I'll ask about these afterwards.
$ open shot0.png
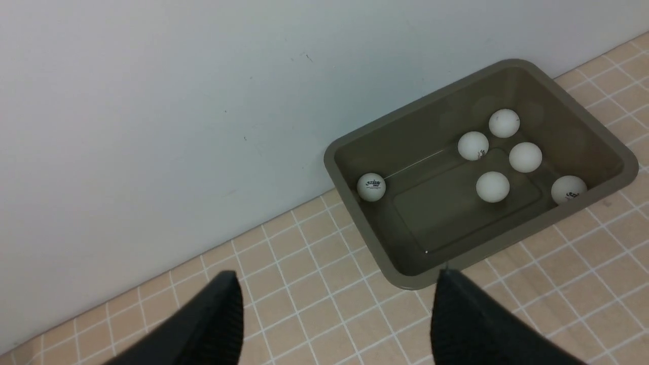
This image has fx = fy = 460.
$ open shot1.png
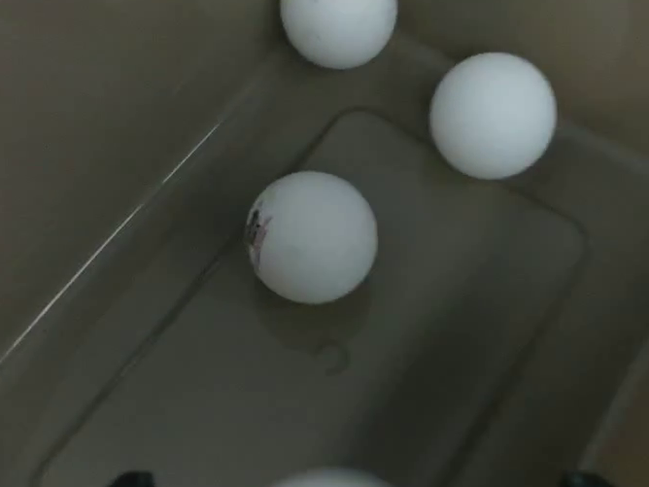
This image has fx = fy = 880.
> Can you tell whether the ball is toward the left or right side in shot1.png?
right
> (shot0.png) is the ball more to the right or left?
right
